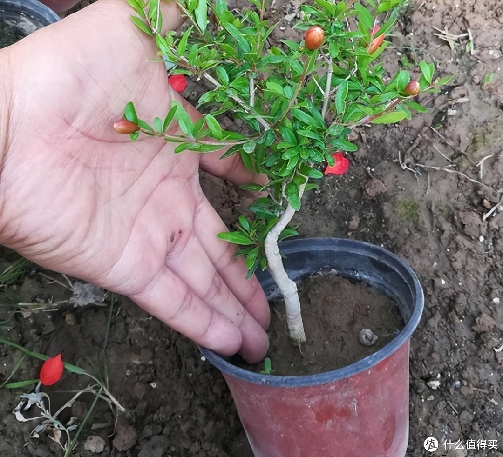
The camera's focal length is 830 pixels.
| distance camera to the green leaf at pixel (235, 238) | 42.7 centimeters |
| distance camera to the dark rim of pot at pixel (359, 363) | 39.8 centimeters |
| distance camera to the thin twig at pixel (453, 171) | 55.4 centimeters |
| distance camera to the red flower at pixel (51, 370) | 48.2 centimeters |
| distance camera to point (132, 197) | 43.5 centimeters |
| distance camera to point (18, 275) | 53.9 centimeters |
